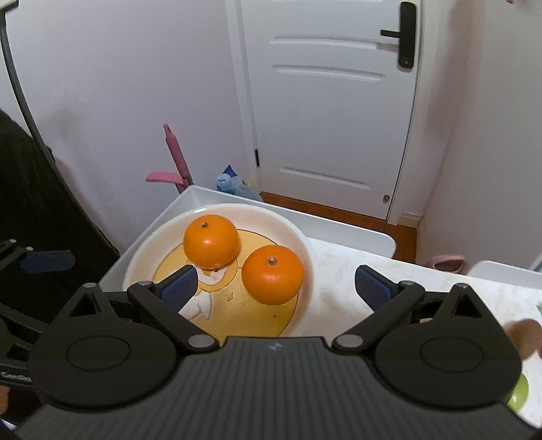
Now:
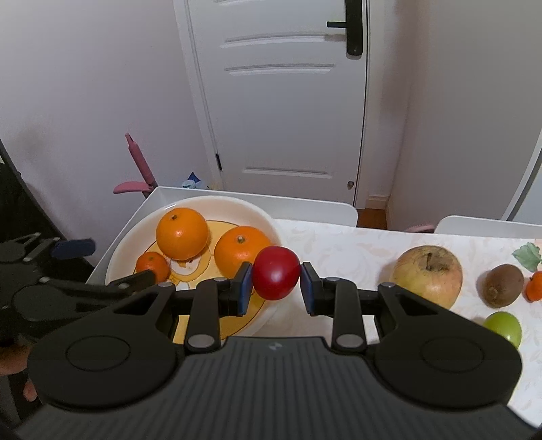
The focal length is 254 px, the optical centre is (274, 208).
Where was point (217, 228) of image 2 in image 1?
[248, 239]
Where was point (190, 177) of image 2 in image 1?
[226, 170]
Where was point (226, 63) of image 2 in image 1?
[275, 60]
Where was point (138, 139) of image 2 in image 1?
[175, 131]
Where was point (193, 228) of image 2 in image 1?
[223, 239]
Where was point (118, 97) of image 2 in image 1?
[161, 82]
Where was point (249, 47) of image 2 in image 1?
[299, 46]
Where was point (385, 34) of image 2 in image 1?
[438, 50]
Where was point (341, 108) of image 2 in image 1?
[386, 121]
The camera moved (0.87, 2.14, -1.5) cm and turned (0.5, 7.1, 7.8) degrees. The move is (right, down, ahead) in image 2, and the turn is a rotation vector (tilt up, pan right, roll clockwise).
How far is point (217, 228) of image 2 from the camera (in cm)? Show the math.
In image 1: (248, 239)
Lens distortion: small
With the camera's turn undone = (248, 239) rotated by (-0.5, -7.1, -7.8) degrees = (220, 247)
Disparity in y = 247 - 228 = 19 px
Pixels from centre = 247 - 208 = 39 px
Depth = (focal length * move down - pixels from centre * move ahead) / disparity = (254 * 2.14 - 39 * (-1.5)) / 19 = (543.56 - (-58.5)) / 19 = 602.06 / 19 = 31.7 cm
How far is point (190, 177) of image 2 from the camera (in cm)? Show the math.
In image 1: (226, 170)
Lens distortion: small
With the camera's turn undone = (226, 170) rotated by (-0.5, -7.1, -7.8) degrees = (188, 180)
Disparity in y = 180 - 177 = 3 px, too small to triangulate
Estimated depth: about 125.8 cm
